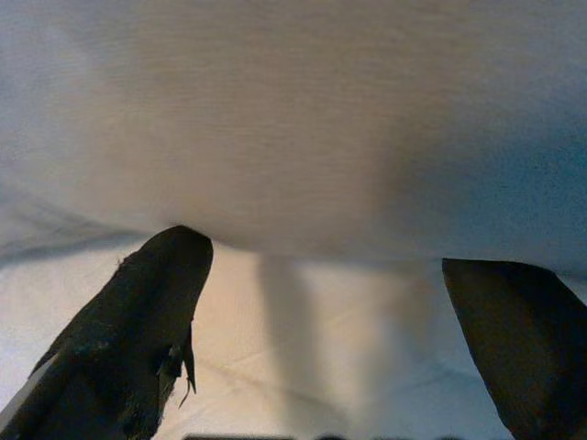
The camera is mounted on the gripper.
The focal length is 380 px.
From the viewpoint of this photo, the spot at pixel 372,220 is 7 cm away.
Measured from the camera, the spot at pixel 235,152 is 6 cm away.
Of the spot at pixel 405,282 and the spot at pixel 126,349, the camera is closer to the spot at pixel 126,349.
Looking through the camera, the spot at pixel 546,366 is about 7 cm away.
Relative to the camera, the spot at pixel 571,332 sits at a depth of 6 cm.
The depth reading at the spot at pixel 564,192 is 6 cm.
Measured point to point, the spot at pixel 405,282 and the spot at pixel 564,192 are 7 cm apart.
